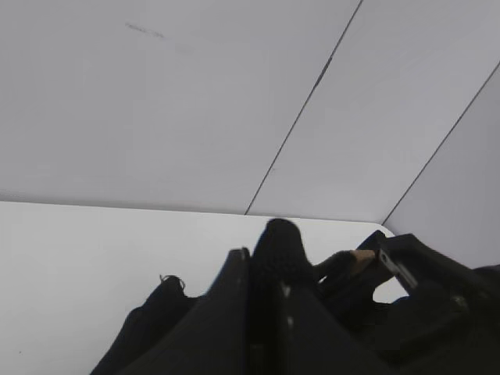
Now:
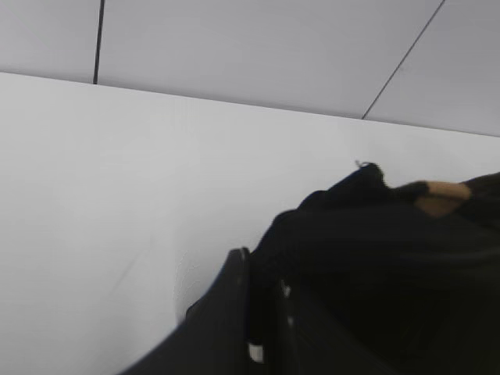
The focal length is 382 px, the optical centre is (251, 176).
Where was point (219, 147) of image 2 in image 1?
[88, 255]
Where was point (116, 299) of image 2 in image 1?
out of view
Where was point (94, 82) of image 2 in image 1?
out of view
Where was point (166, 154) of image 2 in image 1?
[24, 269]
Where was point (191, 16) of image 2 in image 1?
[57, 130]
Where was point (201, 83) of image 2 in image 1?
[71, 191]
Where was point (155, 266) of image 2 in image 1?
out of view
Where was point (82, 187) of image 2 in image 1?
out of view
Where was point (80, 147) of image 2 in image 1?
out of view
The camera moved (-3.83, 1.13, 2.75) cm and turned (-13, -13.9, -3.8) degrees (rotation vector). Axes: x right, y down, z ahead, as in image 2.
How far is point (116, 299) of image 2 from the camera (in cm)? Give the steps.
In image 1: out of view, so can't triangulate
Depth by eye ≈ 31.0 cm
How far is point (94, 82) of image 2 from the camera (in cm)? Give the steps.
In image 1: out of view, so can't triangulate
Depth by eye ≈ 49.4 cm
